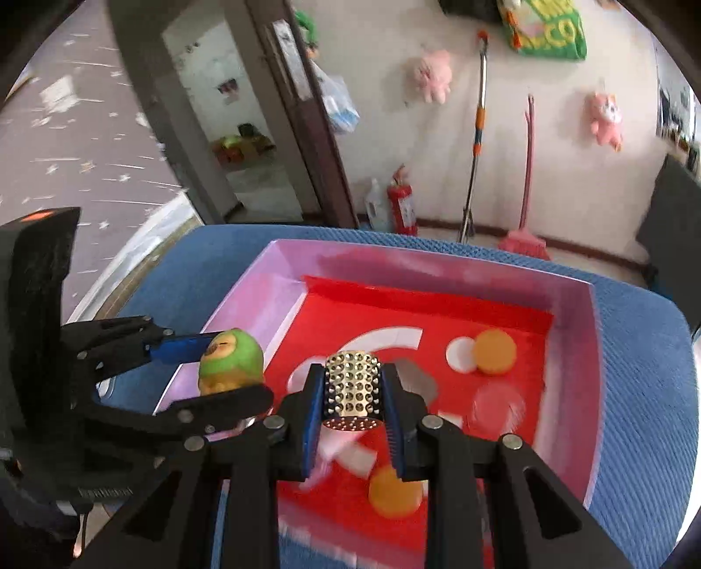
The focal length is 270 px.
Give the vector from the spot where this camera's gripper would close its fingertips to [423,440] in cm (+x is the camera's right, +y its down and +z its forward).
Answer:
(2.2, 0.7, -5.4)

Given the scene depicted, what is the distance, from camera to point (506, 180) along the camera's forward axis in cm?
100.3

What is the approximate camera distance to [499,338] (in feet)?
0.637

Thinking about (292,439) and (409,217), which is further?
(409,217)

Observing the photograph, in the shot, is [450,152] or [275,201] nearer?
[450,152]

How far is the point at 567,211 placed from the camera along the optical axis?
932 millimetres

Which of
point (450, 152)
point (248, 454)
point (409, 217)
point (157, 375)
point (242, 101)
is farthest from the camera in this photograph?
point (242, 101)

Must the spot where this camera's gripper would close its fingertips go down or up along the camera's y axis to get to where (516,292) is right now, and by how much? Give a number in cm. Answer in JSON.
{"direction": "up", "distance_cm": 4.6}

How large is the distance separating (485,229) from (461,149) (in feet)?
1.512

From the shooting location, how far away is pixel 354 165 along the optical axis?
1.341 meters

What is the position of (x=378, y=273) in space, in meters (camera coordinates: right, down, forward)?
(0.026, -0.028, 0.250)

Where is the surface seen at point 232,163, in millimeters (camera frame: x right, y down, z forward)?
(-1968, -2343, 3717)

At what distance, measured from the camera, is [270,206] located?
2.155 metres

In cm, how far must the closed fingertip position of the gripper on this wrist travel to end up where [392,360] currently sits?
8.8

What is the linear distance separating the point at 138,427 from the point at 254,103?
174.74 inches

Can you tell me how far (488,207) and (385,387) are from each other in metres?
1.369

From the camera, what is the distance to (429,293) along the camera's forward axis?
231mm

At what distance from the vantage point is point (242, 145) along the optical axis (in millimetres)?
3471

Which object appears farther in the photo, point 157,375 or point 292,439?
point 157,375

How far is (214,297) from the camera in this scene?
35.9 centimetres

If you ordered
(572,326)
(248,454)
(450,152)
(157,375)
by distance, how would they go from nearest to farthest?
(248,454)
(572,326)
(157,375)
(450,152)

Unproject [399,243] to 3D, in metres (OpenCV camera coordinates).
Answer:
(0.062, -0.077, 0.333)

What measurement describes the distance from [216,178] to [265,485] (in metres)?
2.573

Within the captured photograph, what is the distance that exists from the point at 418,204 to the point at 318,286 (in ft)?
4.151

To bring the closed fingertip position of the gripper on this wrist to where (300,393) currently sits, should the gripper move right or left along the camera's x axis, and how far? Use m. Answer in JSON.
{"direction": "left", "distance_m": 0.021}

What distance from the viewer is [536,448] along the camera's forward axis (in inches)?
5.75

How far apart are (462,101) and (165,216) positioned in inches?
46.47
